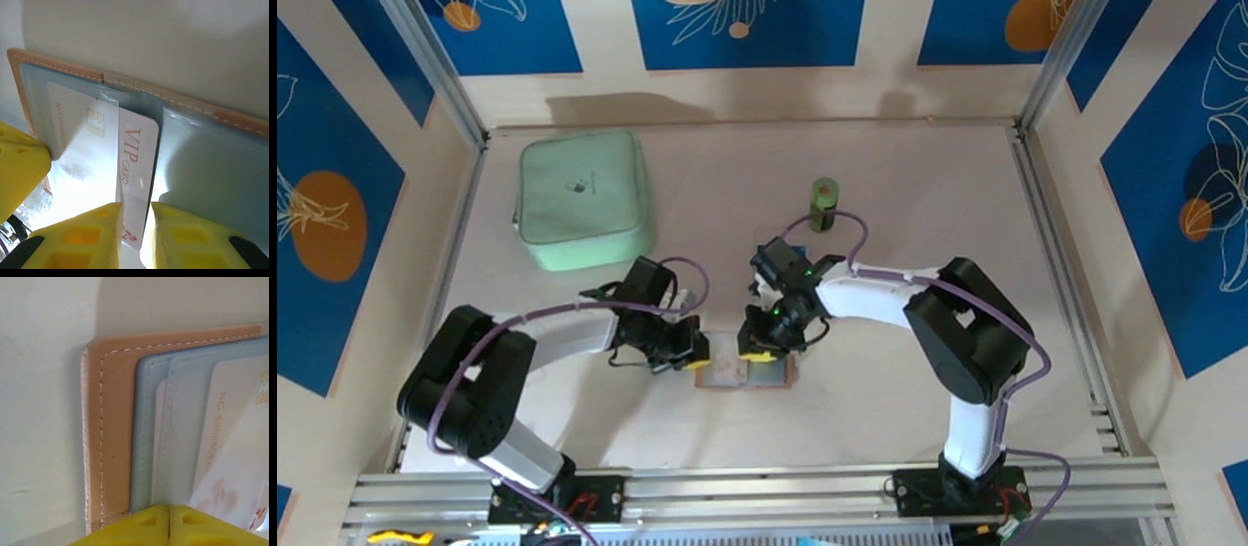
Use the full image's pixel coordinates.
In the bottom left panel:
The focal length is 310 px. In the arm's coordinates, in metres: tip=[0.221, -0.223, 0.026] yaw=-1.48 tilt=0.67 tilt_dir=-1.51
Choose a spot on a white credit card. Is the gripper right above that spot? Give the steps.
White credit card: pixel (242, 431)
Where the gripper would land: (149, 501)
Offset right in the image ~ 0.034 m
Offset up in the image ~ 0.018 m
Image right, in the arm's axes = (cos(yaw), sin(yaw)) = (cos(-1.48), sin(-1.48)) = (0.091, -0.996)
Image up, in the arm's axes = (-sin(yaw), cos(yaw)) = (0.996, 0.091)
Move = offset right * image right + offset up * image up = 0.034 * (0.091, -0.996) + 0.018 * (0.996, 0.091) = (0.021, -0.032) m
Target = tip + move = (0.221, -0.223) + (0.021, -0.032) = (0.242, -0.255) m
Length of the move = sqrt(0.021**2 + (-0.032)**2) = 0.038 m
Lined up (within 0.02 m)? 0.038 >= 0.02, so no
